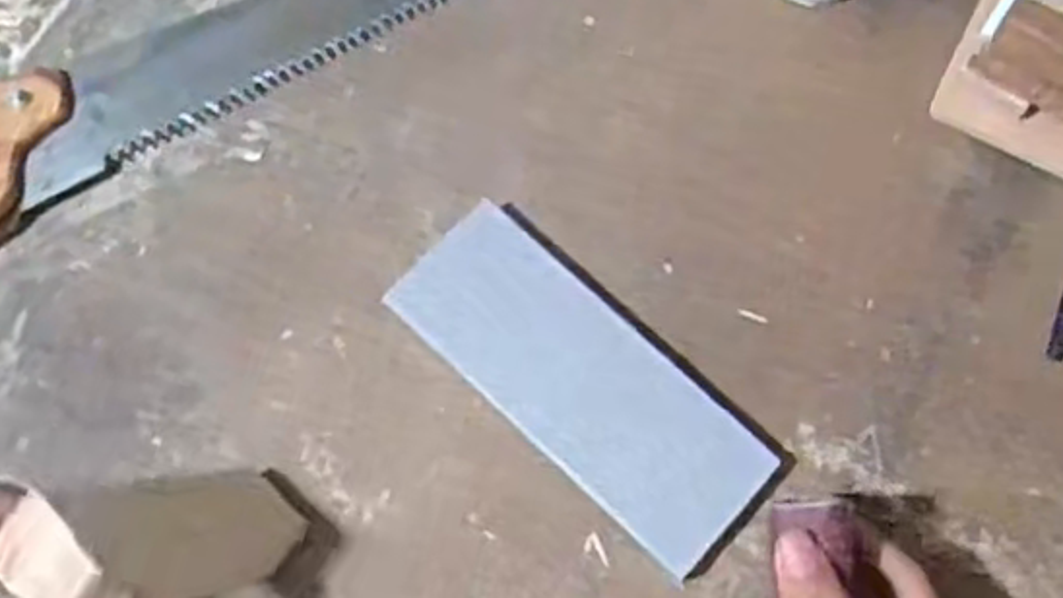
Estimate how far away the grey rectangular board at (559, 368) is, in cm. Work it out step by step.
Edges: (436, 242), (734, 525)
Physical size ≈ 17.3 cm
Apparent size = √((734 - 436)² + (525 - 242)²) = 411 px
Focal length ≈ 1240 px
Depth = focal length · physical size / apparent size = 1240 · 17.3 / 411 = 52.2 cm
